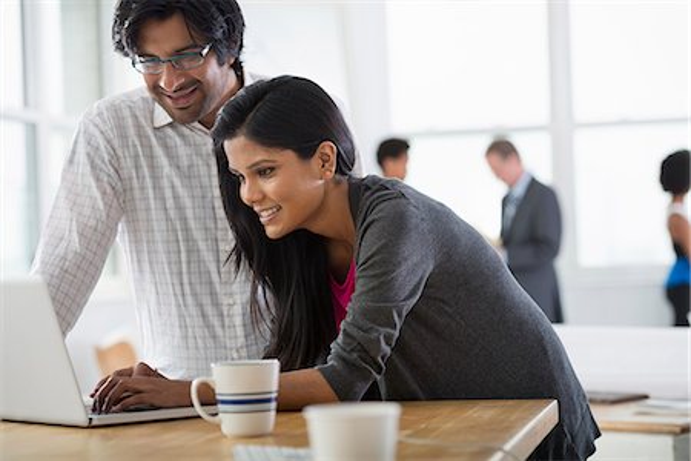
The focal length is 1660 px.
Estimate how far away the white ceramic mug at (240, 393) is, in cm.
221.5
